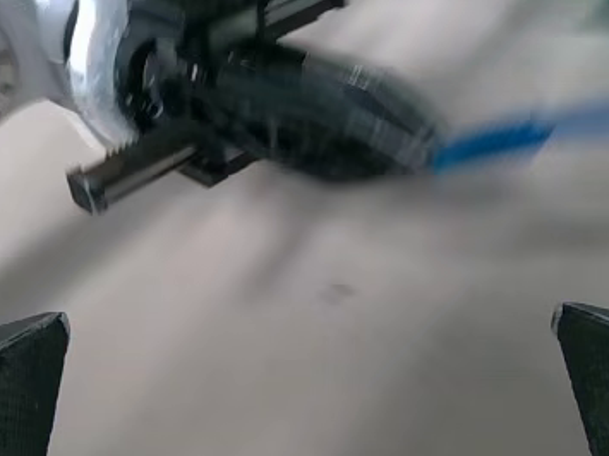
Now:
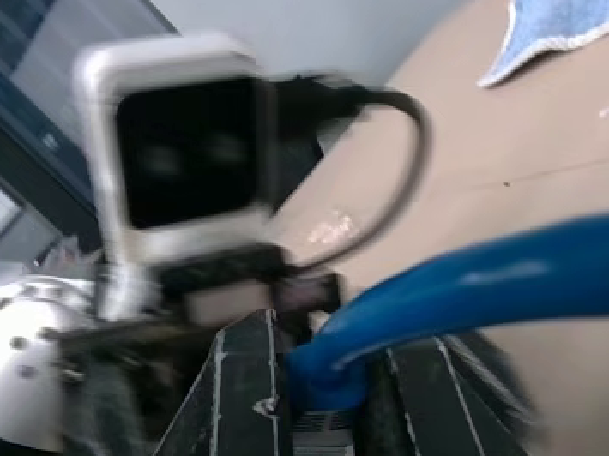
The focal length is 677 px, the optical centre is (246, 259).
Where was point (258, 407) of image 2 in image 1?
on the gripper
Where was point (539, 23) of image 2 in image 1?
out of view
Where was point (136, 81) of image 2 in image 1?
out of view
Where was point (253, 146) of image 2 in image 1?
moved
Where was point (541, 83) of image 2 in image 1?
out of view
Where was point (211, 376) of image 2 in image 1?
on the gripper
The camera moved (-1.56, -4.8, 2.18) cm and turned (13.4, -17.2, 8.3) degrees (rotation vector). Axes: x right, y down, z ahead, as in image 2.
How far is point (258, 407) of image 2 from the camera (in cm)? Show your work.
Match in image 1: it moves with the camera, so can't triangulate
Depth ≈ 7.0 cm
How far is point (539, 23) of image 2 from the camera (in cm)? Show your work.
Match in image 1: out of view, so can't triangulate
Depth ≈ 49.8 cm
